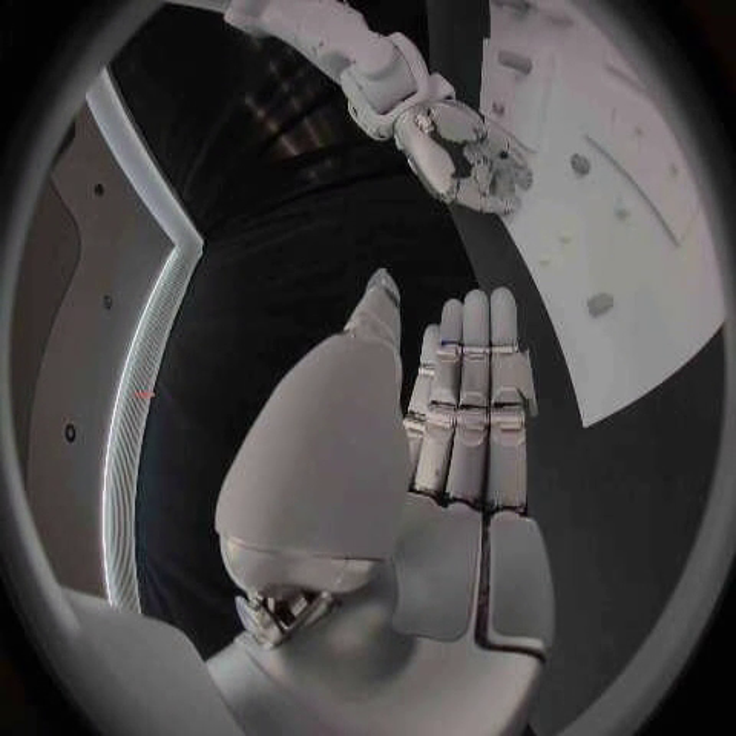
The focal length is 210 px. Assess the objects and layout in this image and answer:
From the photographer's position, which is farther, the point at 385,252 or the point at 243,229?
the point at 243,229

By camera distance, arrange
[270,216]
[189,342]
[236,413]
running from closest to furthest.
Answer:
[236,413], [189,342], [270,216]

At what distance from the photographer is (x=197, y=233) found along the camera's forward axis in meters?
1.135

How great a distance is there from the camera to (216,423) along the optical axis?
73.2cm

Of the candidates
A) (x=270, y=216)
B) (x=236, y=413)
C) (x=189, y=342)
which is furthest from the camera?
(x=270, y=216)

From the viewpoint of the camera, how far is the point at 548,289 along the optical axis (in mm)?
193

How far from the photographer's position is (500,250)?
0.303 meters

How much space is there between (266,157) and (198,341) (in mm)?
1160

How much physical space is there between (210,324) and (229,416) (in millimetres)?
520

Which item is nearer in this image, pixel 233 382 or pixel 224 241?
pixel 233 382

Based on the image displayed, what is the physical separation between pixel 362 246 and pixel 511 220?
856 millimetres

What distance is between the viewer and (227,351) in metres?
0.862

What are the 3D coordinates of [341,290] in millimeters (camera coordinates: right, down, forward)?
(-138, -276, 900)

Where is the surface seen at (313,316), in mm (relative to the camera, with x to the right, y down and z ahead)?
(-251, -176, 865)

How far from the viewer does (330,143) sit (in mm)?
1131

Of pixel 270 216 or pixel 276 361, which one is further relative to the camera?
pixel 270 216

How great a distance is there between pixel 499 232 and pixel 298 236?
1.143m

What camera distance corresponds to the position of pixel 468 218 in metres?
0.403

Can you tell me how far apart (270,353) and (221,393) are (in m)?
0.281

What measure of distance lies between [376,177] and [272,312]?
1.061m

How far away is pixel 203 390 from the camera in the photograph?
800 mm

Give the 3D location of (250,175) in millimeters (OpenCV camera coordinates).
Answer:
(-934, -1185, 1178)

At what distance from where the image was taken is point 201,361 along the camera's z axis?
0.866m
